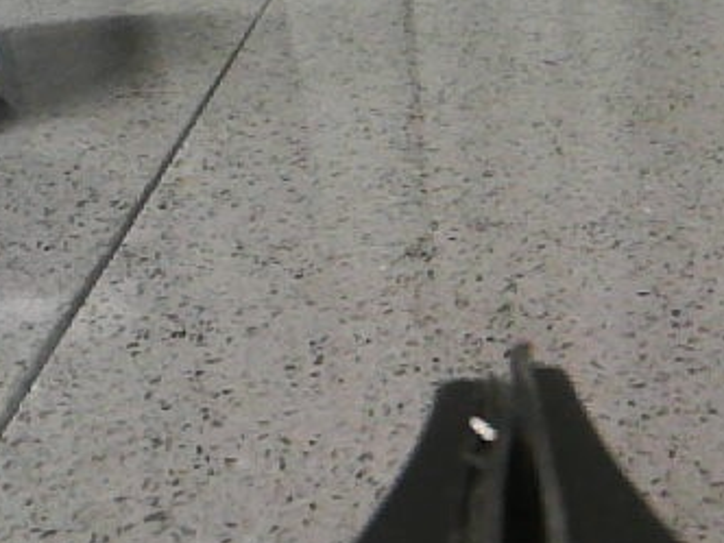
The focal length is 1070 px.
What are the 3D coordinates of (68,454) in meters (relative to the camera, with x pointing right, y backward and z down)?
(-0.061, -0.241, 0.038)

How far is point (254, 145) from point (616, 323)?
148 mm

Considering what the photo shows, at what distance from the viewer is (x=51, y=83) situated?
41.5 cm

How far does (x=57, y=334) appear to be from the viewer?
0.28m

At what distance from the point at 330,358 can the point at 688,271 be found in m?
0.09

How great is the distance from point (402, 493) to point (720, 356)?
0.551ft

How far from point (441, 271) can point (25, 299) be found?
0.353ft

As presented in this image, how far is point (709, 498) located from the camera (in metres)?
0.21

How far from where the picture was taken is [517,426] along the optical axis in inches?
3.94

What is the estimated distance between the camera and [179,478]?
0.754ft

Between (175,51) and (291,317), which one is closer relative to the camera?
(291,317)

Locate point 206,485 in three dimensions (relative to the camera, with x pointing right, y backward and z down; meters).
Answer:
(-0.031, -0.227, 0.042)

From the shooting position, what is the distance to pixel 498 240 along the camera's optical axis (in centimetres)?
29.0

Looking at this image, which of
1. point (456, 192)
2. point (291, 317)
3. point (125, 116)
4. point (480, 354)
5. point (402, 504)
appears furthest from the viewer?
point (125, 116)

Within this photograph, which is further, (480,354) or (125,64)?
(125,64)

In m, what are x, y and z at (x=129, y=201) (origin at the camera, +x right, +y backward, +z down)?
(-0.069, -0.332, -0.021)

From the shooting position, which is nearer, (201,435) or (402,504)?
(402,504)

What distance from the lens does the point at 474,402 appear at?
10.6 cm

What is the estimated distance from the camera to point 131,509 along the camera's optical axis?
0.23 m

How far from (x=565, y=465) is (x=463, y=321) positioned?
170mm

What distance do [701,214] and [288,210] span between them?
0.12m

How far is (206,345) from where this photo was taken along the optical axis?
26.6cm

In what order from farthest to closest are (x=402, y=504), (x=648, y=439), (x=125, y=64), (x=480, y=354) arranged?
(x=125, y=64) > (x=480, y=354) > (x=648, y=439) > (x=402, y=504)
